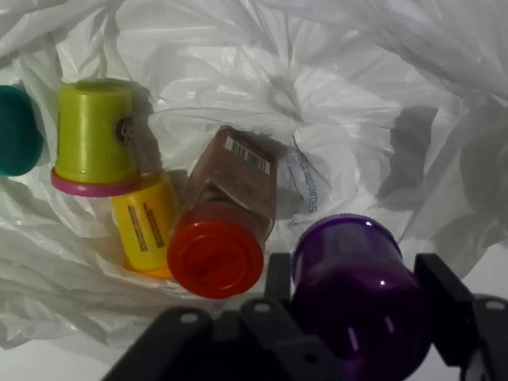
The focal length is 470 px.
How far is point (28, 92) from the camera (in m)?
0.268
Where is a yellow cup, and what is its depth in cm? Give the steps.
Location: (145, 207)
Opposite edges: (140, 181), (161, 277)
Span in the image = sqrt((161 - 140)**2 + (277 - 181)**2) = 98 px
Actual span ~ 6.0 cm
Depth = focal length * actual span / span in the image = 470 * 6.0 / 98 = 28.8 cm
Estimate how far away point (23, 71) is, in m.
0.258
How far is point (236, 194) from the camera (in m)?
0.224
